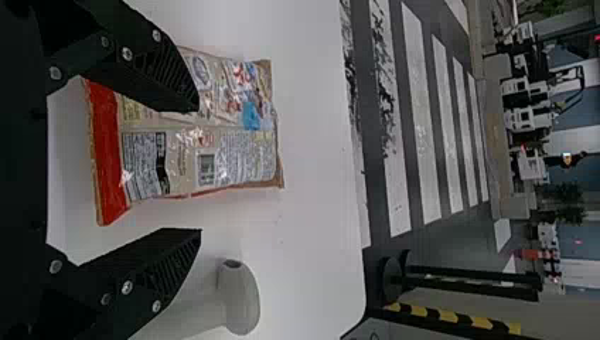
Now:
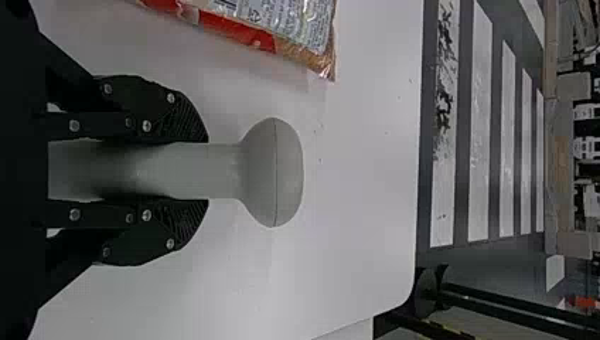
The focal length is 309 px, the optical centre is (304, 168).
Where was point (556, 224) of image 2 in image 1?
[498, 191]
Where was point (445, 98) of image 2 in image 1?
[386, 99]
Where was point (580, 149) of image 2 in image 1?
[511, 120]
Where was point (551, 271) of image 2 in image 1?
[499, 233]
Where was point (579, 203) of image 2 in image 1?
[515, 168]
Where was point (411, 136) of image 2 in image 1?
[349, 192]
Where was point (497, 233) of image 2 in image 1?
[449, 210]
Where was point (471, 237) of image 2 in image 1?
[427, 219]
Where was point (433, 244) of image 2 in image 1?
[394, 234]
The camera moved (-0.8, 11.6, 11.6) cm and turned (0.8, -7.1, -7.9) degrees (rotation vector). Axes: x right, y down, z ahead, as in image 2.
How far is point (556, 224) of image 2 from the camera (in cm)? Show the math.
In image 1: (498, 191)
Lens distortion: small
With the camera's turn undone = (498, 191) rotated by (-0.8, 7.1, 7.9) degrees = (551, 229)
Disparity in x = 551 - 556 = -5 px, too small to triangulate
Depth by eye ~ 512.3 cm
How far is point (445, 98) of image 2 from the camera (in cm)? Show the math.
In image 1: (386, 99)
Lens distortion: small
With the camera's turn undone = (386, 99) rotated by (-0.8, 7.1, 7.9) degrees = (437, 116)
Disparity in y = 116 - 98 = 18 px
Pixels from centre = 116 - 168 = -52 px
Depth = (focal length * move down - pixels from centre * move ahead) / disparity = (309 * 11.6 - (-52) * 11.6) / 18 = (3584.4 - (-603.2)) / 18 = 4187.6 / 18 = 232.6 cm
